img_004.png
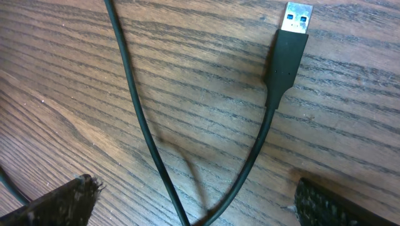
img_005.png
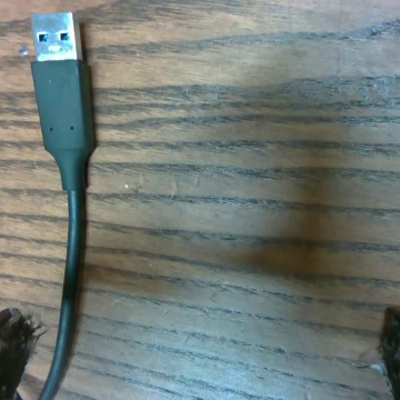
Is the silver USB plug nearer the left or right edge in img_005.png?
Left.
